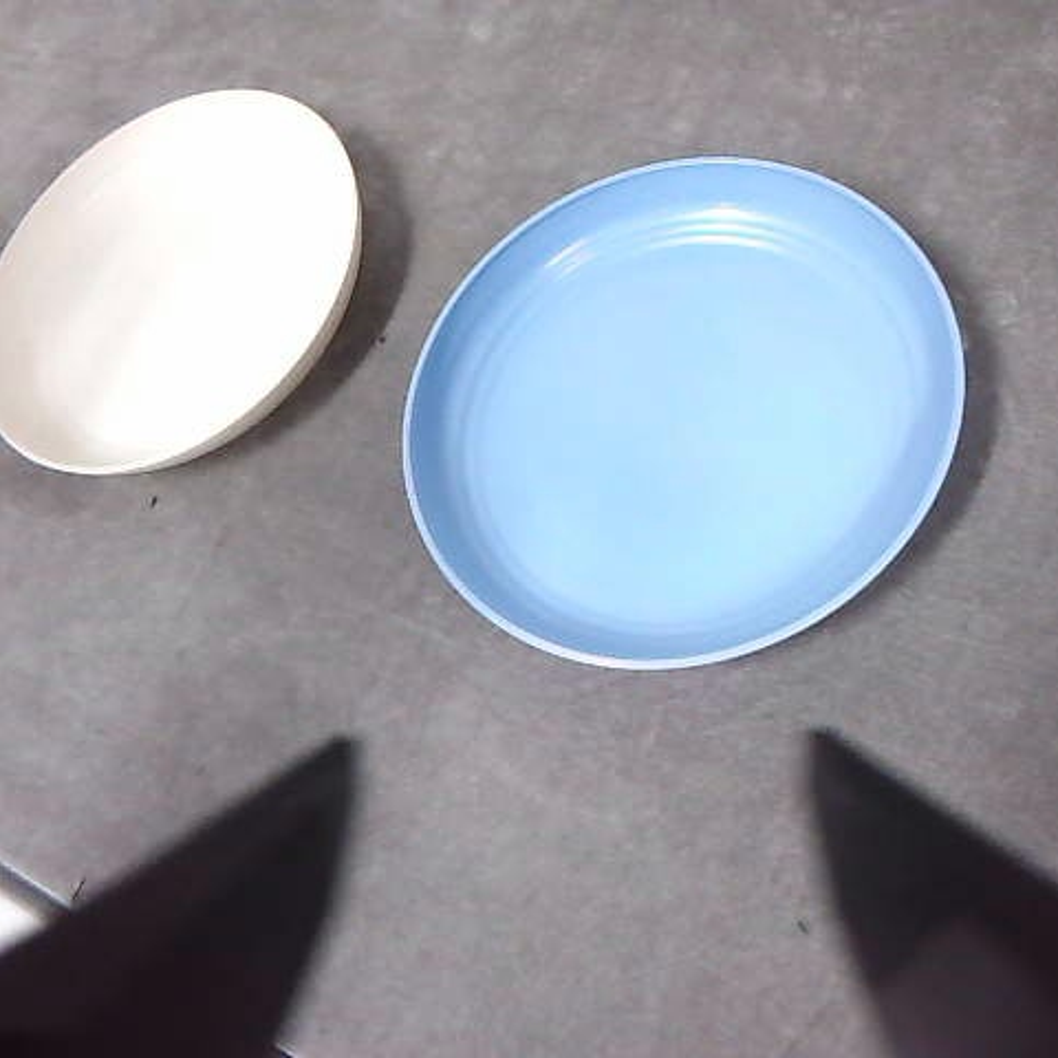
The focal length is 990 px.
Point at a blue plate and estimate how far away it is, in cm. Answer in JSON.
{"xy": [686, 402], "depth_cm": 36.9}
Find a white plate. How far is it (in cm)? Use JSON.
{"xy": [168, 292], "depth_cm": 47.0}
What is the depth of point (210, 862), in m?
0.09
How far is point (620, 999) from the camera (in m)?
0.31
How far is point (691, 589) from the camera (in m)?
0.34
